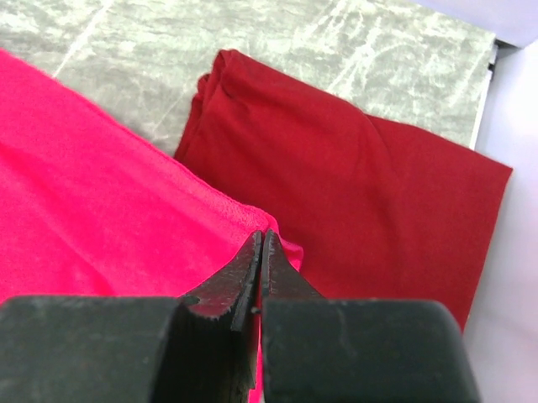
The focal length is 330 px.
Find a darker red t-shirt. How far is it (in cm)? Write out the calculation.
Position in the image: (389, 206)
Edges: (184, 132), (484, 259)
Apparent span = √((484 - 184)² + (259 - 132)²) = 326 px
Real span ≈ 27.0 cm
Depth = focal length × real span / apparent span = 330 × 27.0 / 326 = 27.3 cm
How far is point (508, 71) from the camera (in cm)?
34.3
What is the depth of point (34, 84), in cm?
24.2
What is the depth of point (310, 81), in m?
0.299
